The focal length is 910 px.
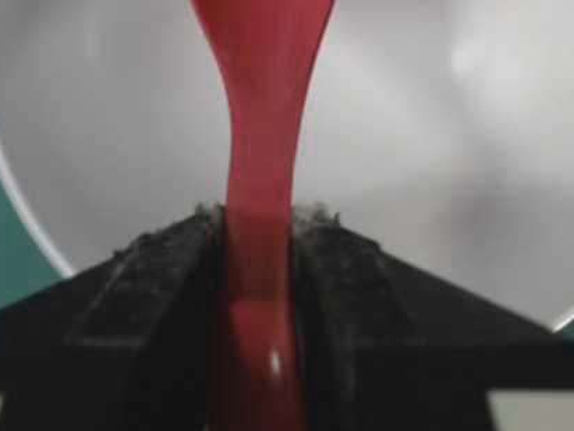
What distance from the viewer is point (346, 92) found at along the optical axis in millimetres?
242

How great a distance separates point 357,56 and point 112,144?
69 millimetres

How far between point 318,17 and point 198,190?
8.6 centimetres

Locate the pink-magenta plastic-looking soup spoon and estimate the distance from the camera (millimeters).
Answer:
[261,123], 161 millimeters

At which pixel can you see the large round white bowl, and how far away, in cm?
[496, 95], 22.8 cm

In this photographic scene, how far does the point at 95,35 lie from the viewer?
8.80 inches

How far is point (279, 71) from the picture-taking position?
0.534ft

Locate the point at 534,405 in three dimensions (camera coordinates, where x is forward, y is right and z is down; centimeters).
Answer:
(7.6, 2.1, 1.6)

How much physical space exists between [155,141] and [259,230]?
9.1 centimetres

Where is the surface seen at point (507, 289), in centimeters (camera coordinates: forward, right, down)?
(20.2, 4.9, 1.6)

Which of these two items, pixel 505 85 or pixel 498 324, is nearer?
pixel 498 324

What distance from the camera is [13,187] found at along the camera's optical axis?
0.198m

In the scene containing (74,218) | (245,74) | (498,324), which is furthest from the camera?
(74,218)

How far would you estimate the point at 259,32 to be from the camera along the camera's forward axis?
0.539ft

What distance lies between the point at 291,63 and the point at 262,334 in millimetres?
49

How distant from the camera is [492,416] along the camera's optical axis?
0.247ft

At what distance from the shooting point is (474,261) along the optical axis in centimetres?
21.6

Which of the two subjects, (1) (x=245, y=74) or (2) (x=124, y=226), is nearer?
(1) (x=245, y=74)

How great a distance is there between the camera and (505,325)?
0.298 ft
